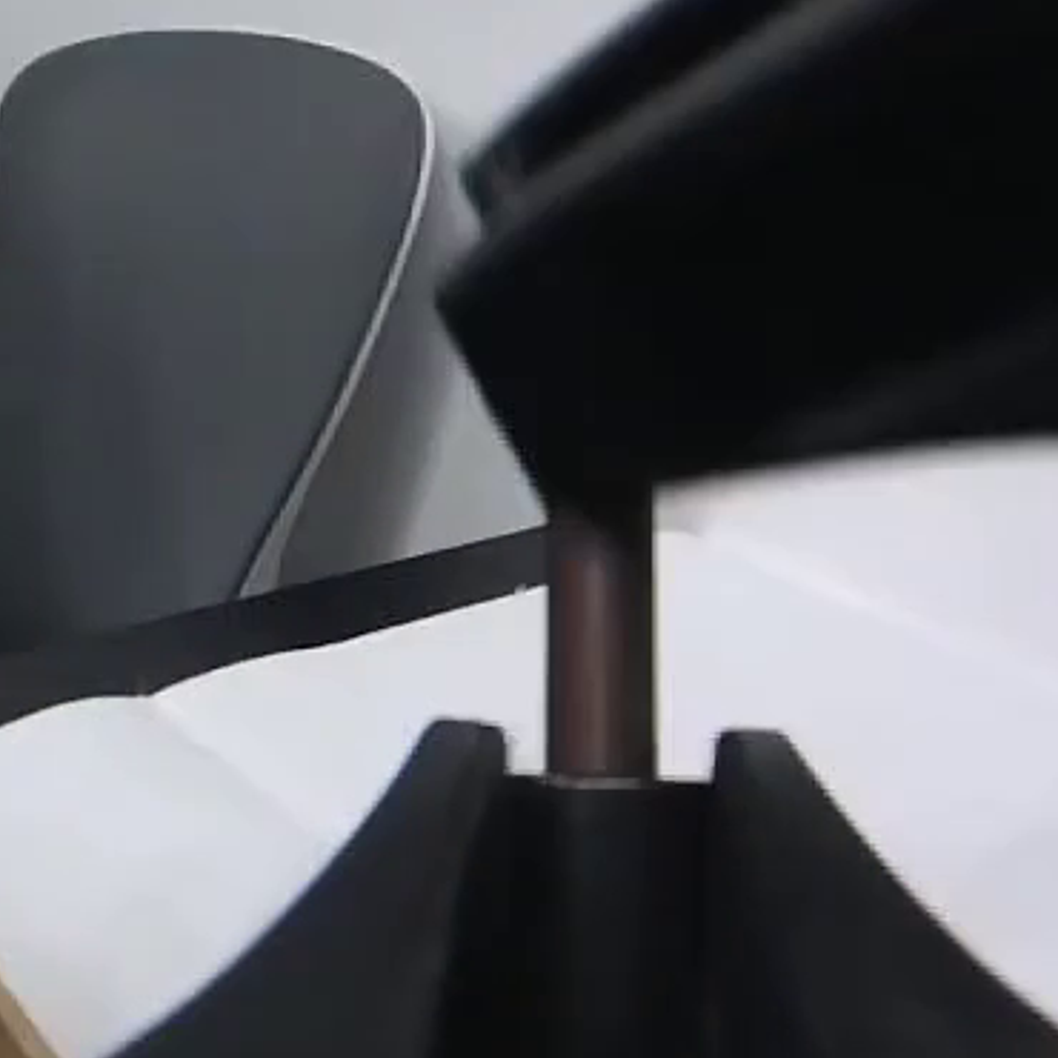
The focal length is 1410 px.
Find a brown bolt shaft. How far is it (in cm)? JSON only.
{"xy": [590, 644], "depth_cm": 11.0}
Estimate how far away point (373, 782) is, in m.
0.55
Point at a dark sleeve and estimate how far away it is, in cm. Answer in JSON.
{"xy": [599, 927], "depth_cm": 10.3}
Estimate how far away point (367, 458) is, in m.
1.08
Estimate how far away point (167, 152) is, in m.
1.04
